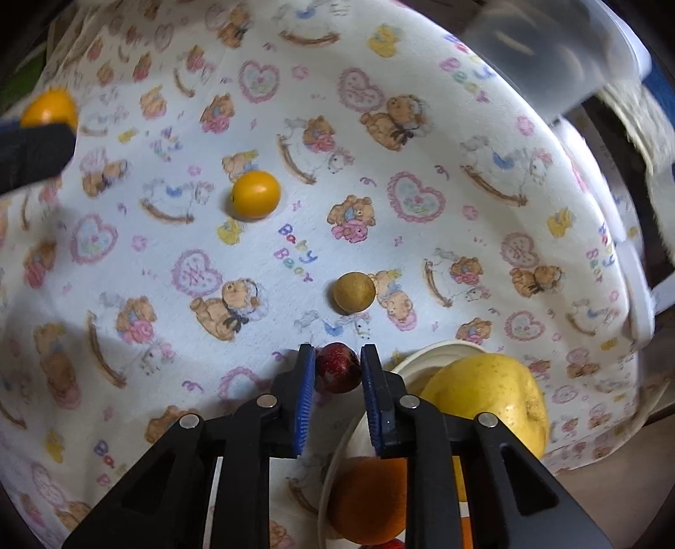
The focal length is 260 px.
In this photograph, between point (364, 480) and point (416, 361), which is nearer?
point (364, 480)

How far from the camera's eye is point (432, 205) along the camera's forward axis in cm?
14.4

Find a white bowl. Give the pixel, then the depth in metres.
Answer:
[422, 352], 0.136 metres

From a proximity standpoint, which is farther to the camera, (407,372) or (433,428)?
(407,372)

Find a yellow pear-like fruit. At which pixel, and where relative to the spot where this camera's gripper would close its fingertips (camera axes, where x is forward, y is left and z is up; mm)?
[489,400], offset (-40, -64, -13)

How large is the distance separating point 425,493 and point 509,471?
0.102ft

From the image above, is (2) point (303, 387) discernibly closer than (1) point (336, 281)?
Yes

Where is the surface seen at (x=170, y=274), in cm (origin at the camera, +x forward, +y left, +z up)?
(11.7, 8.8, 0.6)

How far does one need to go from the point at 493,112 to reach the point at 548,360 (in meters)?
0.208

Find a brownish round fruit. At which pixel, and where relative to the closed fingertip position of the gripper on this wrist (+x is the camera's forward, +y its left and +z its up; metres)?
(353,292), offset (0.014, -0.007, 0.033)

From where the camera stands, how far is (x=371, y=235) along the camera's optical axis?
0.172 meters

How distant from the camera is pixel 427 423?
0.217ft

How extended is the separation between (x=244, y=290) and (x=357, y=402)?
8.9 cm

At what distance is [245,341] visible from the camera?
0.406 feet

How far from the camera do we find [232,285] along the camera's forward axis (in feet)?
0.431

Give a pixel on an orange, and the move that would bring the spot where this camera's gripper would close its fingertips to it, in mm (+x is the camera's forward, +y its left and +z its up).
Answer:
[367, 500], offset (-50, -11, -53)

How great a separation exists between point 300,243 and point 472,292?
0.126 meters

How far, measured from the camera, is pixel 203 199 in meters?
0.141

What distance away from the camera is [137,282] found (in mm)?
106

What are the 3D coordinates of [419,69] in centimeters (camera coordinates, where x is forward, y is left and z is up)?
(8.7, -3.9, 10.3)

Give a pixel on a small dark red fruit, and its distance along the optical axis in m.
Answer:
[337, 367], 0.115 m

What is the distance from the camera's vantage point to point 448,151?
11.4cm

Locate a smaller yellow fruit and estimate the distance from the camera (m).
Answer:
[255,194], 0.135 m
